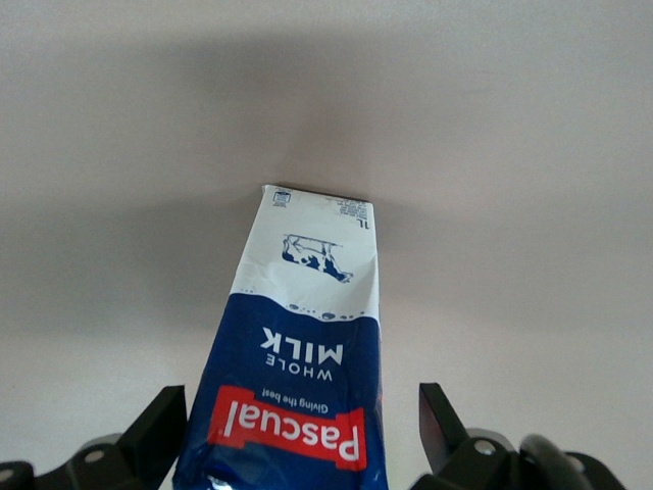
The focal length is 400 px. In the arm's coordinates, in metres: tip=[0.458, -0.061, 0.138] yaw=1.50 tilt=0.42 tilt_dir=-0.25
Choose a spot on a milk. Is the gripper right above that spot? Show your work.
Milk: pixel (306, 338)
Where the gripper would land: (326, 230)
Gap right in the picture ≈ 0.001 m
Gap up in the picture ≈ 0.022 m (measured parallel to the ground, though from here the point appears below the landing spot)
Picture right, in the arm's axes = (cos(yaw), sin(yaw)) = (cos(1.50), sin(1.50)) = (0.071, 0.997)
Picture up, in the arm's axes = (-sin(yaw), cos(yaw)) = (-0.997, 0.071)
Move = gap right * picture right + gap up * picture up = 0.001 * (0.071, 0.997) + 0.022 * (-0.997, 0.071) = (-0.022, 0.003) m
Target = tip + move = (0.458, -0.061) + (-0.022, 0.003) = (0.436, -0.058) m
Distance to move = sqrt((-0.022)^2 + 0.003^2) = 0.022 m
Lined up (within 0.02 m)? 0.022 >= 0.02, so no
